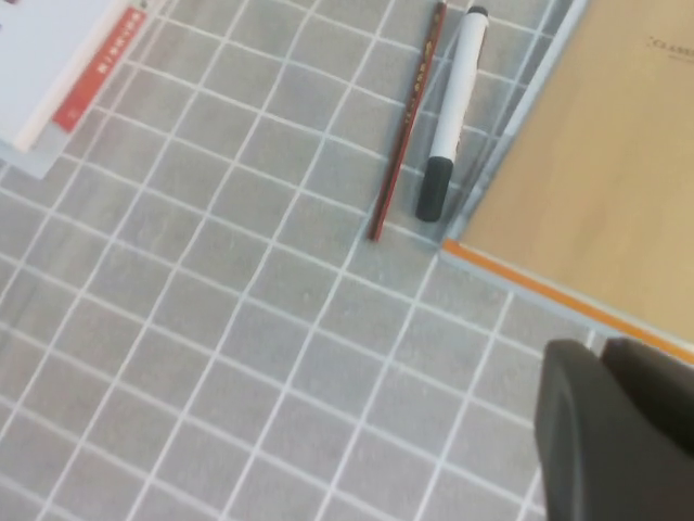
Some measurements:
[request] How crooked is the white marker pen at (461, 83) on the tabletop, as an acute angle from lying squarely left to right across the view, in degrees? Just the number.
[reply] 76
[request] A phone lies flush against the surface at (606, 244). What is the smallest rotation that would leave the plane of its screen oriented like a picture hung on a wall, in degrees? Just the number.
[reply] 87
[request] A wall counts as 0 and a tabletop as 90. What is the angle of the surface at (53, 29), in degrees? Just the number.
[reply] 88
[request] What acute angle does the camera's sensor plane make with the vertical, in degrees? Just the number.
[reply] 71
